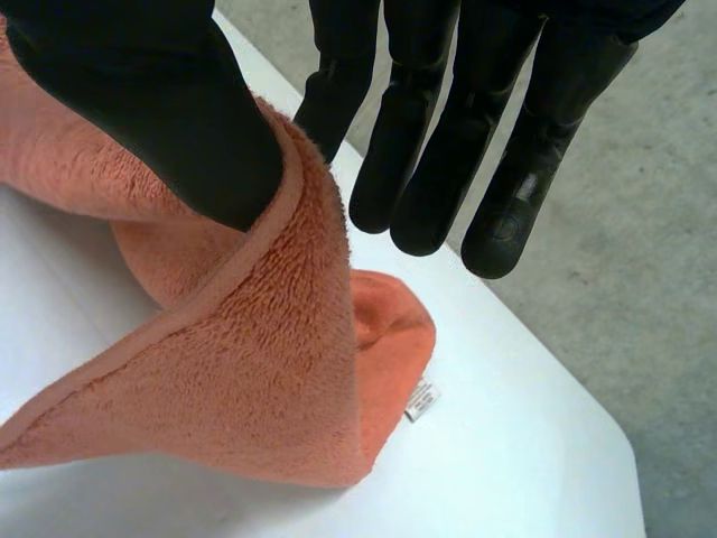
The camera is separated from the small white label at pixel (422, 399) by 39.9 centimeters.
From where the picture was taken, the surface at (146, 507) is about 21.6 centimeters away.
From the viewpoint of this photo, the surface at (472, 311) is 60.3 centimeters away.
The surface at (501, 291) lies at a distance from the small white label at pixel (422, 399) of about 35.1 centimeters.
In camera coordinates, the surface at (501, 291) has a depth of 69.6 centimeters.
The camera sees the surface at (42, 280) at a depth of 25.8 centimeters.
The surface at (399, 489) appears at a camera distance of 31.7 centimeters.
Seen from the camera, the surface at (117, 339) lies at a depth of 26.2 centimeters.
